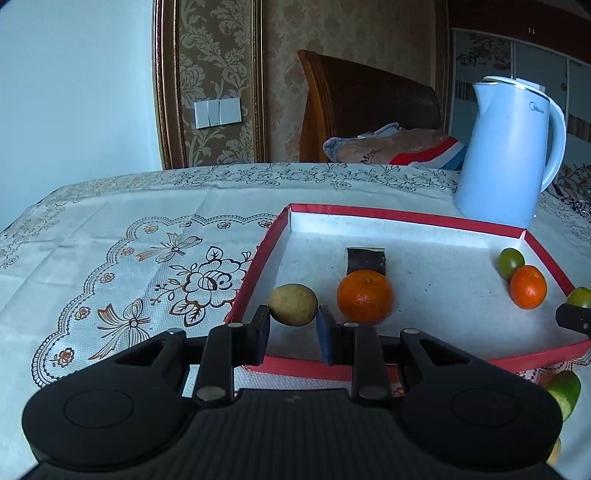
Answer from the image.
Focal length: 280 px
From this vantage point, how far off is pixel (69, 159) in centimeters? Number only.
60.8
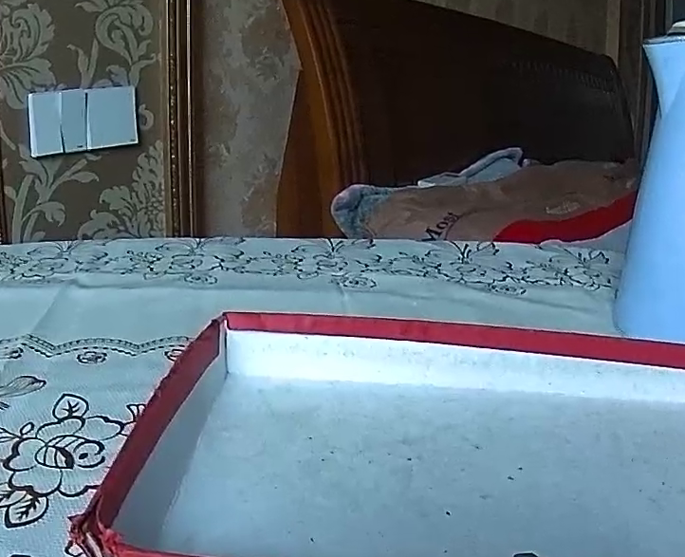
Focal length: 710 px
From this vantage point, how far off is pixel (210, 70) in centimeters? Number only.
116.9
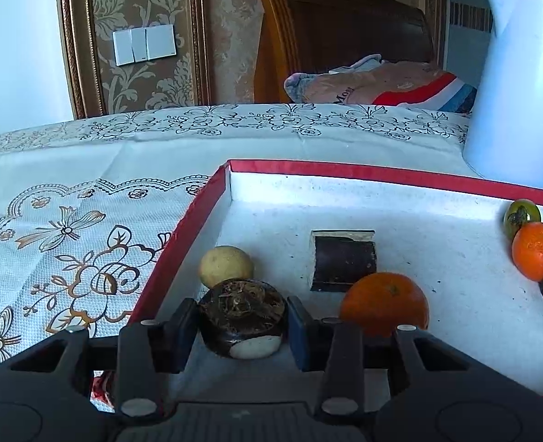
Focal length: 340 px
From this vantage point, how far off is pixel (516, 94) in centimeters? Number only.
27.0
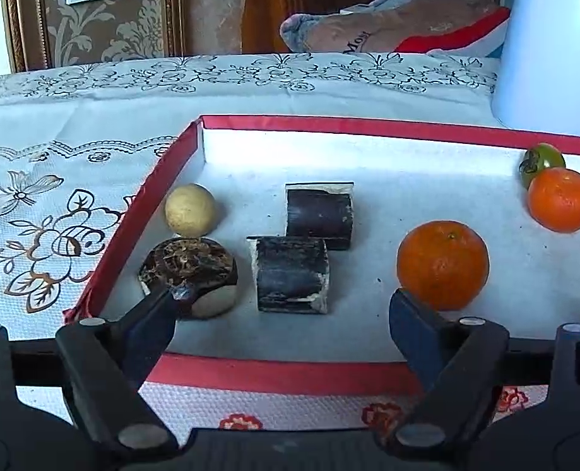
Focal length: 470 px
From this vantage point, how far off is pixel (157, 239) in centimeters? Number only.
23.3
